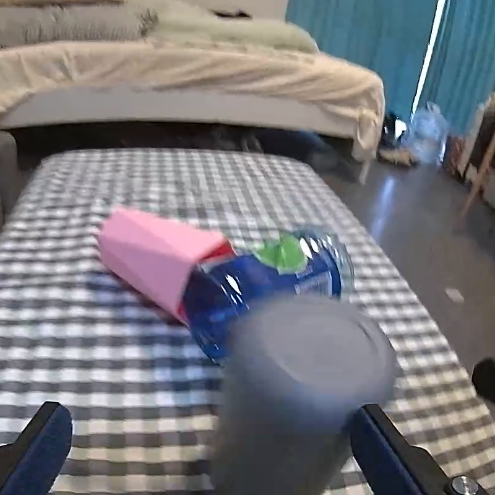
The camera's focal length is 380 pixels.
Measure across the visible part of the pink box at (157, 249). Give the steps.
Actual span ≈ 5.9 cm
Edges: (133, 288), (178, 219)
Span in pixels = √((178 − 133)² + (288 − 219)²) = 82 px
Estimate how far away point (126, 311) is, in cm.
27.7
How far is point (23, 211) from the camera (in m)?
0.366
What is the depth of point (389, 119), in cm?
306.0
